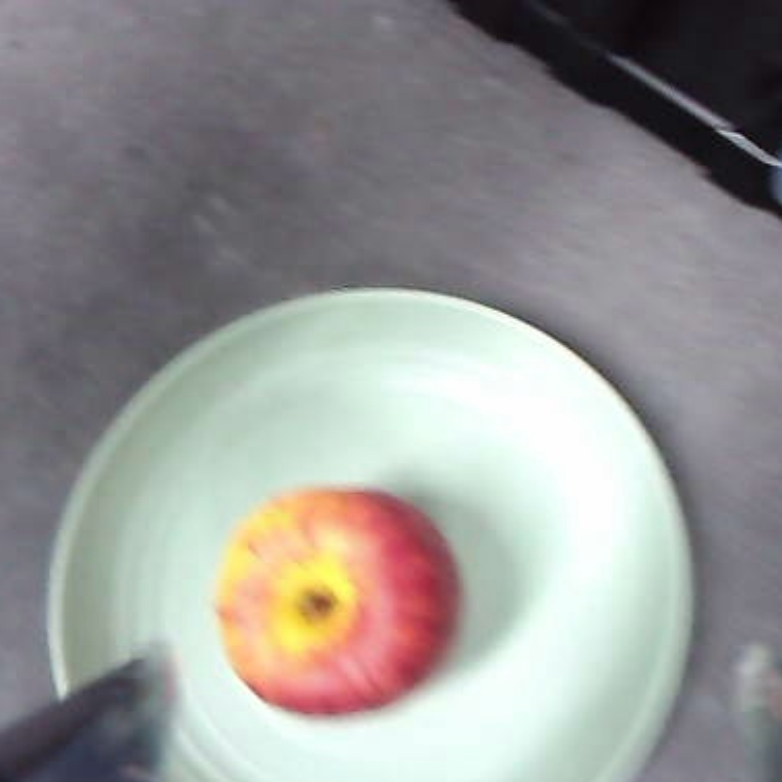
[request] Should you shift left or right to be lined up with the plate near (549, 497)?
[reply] Looks like right.
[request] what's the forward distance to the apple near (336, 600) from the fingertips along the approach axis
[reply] Close to 0.105 meters.
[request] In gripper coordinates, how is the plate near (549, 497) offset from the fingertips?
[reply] In the end effector's frame, the offset from the fingertips to the plate near (549, 497) is 0.029 meters to the right, 0.042 meters down and 0.175 meters forward.
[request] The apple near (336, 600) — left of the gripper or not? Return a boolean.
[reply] true
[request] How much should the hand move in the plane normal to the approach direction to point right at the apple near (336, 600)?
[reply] It's 0.033 meters to the left and 0.044 meters down in the gripper's frame.
